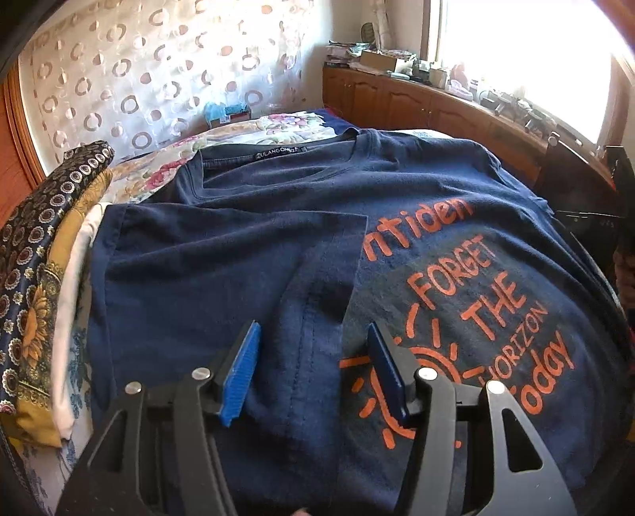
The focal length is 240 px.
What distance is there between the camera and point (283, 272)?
13.6 centimetres

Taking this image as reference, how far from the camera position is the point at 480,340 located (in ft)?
0.38

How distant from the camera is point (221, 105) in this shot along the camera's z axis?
141.5cm

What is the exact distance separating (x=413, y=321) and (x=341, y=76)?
2006 mm

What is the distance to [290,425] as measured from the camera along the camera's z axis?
8.5cm

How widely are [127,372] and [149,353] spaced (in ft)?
0.06

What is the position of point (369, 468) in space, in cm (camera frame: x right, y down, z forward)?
(2.4, 8.8, 7.6)

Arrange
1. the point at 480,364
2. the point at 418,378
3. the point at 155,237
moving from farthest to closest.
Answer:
the point at 155,237 → the point at 480,364 → the point at 418,378

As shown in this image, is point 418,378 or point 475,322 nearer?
point 418,378

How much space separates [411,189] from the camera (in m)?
0.20

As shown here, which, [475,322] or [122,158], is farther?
[122,158]

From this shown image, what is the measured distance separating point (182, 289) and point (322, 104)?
2.23m

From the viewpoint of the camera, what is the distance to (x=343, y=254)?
142 millimetres

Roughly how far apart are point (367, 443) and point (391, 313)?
7.1cm

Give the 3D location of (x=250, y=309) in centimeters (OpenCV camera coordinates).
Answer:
(-3.4, 2.4, 12.3)

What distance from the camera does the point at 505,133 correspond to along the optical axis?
2.466 ft

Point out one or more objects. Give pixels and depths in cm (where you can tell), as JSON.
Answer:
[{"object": "patterned curtain", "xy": [139, 79]}, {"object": "navy T-shirt", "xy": [278, 222], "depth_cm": 15.9}]

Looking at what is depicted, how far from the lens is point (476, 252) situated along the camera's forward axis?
0.520 ft
